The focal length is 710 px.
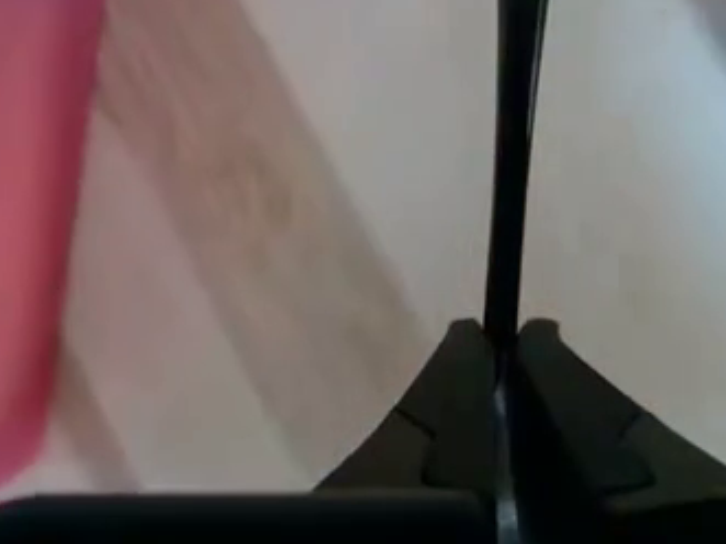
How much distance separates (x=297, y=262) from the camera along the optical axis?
179 mm

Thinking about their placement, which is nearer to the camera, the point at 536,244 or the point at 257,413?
the point at 536,244

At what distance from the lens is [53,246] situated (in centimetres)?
19.6

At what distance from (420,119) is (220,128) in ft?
0.175

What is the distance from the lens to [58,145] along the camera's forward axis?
189 mm

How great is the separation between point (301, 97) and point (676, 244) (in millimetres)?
95

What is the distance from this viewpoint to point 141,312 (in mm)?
196

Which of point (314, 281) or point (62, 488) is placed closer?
point (314, 281)

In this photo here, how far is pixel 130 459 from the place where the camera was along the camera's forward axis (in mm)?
201

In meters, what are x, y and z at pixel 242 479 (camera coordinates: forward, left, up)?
(0.189, 0.030, -0.053)

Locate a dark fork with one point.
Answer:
(525, 34)

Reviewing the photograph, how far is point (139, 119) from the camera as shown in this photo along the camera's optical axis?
0.192 metres

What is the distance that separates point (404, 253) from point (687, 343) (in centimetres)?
6.7

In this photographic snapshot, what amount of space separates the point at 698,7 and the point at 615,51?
0.063 ft

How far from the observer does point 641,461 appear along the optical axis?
62 millimetres

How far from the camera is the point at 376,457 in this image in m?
0.065

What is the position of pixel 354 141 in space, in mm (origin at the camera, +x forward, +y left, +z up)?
(171, 2, 32)
